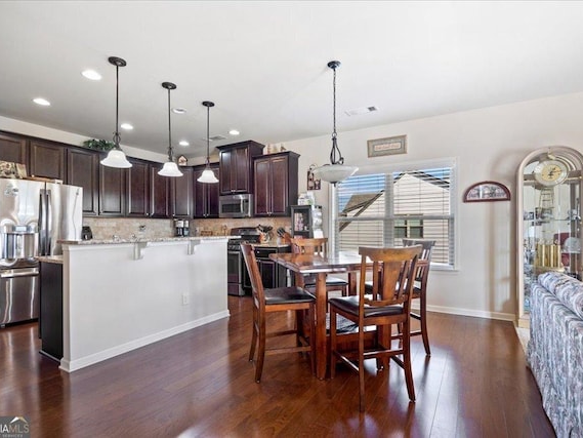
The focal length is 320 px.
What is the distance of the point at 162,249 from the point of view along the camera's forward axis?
3.24 metres

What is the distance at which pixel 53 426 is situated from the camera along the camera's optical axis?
1771mm

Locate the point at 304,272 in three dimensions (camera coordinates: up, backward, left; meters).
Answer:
(-0.36, -2.14, -0.09)

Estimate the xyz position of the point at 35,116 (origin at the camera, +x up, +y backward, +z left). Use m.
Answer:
(1.37, -4.25, 3.43)

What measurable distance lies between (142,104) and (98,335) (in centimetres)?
266

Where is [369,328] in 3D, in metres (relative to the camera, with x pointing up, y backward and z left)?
(-0.90, -2.58, -0.64)

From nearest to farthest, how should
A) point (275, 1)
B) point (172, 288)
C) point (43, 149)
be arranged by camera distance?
point (275, 1) → point (172, 288) → point (43, 149)

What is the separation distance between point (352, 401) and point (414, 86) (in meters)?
3.05

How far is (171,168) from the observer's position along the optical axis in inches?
132

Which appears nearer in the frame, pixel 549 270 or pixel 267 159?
pixel 549 270

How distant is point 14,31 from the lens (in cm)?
242

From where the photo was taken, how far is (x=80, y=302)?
8.38 feet

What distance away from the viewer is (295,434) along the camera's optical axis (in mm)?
1706

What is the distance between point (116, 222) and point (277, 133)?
326cm

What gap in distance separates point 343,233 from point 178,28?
3.55 metres

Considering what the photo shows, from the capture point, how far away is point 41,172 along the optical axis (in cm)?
437

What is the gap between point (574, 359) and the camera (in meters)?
1.38

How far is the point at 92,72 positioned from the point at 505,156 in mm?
4637

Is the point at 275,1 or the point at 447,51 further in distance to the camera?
the point at 447,51

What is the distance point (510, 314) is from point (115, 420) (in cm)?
417

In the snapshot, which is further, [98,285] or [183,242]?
[183,242]

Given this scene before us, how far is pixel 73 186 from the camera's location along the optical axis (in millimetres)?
4433

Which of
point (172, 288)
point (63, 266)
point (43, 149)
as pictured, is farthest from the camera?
point (43, 149)
